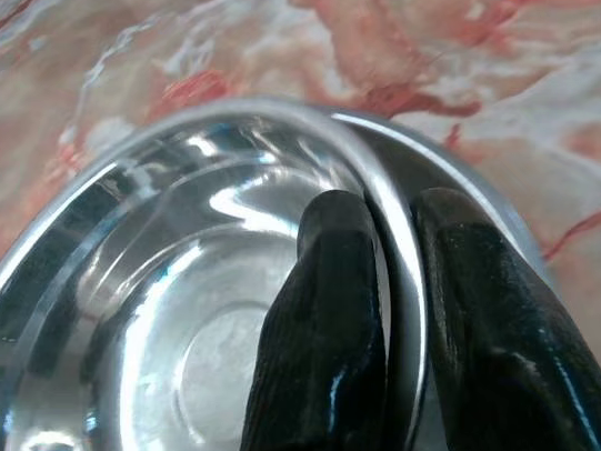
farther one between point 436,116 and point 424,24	Point 424,24
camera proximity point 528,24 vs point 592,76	Point 592,76
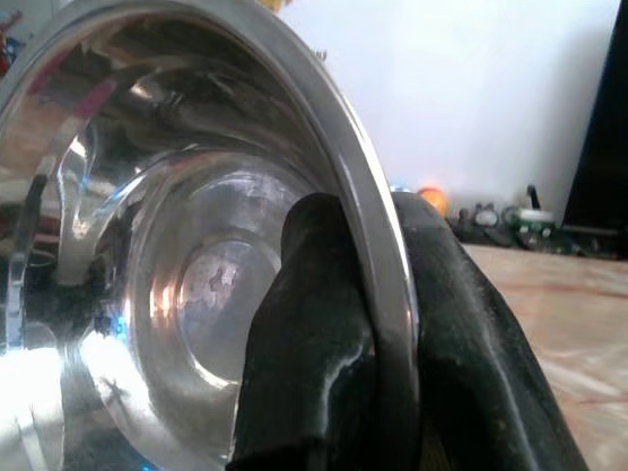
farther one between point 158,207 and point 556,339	Point 556,339
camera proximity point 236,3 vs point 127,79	Point 236,3
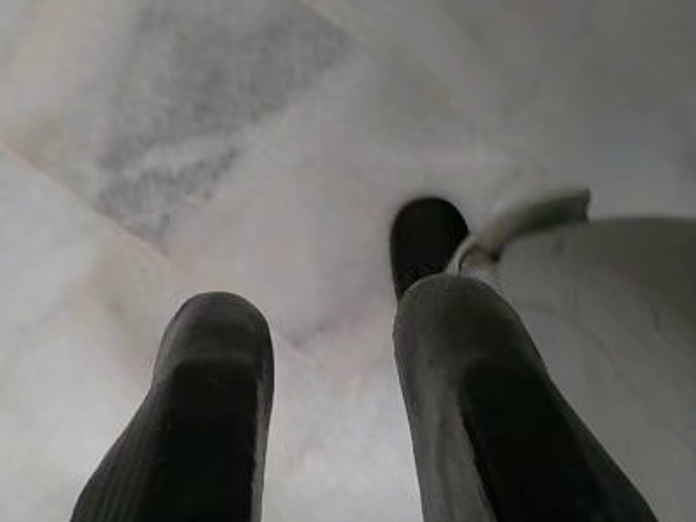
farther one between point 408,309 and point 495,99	Point 495,99
